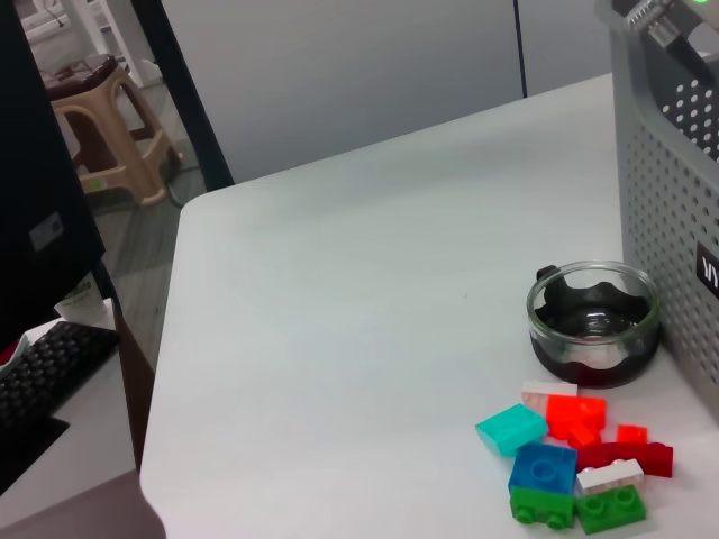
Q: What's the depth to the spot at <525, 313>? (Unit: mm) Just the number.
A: 486
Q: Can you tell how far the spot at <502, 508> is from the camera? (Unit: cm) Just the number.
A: 37
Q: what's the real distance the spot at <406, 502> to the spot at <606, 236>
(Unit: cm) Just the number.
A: 27
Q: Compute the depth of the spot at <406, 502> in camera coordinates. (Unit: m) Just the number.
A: 0.39
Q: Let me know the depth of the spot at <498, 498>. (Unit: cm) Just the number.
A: 38
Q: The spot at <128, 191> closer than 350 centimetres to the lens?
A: Yes
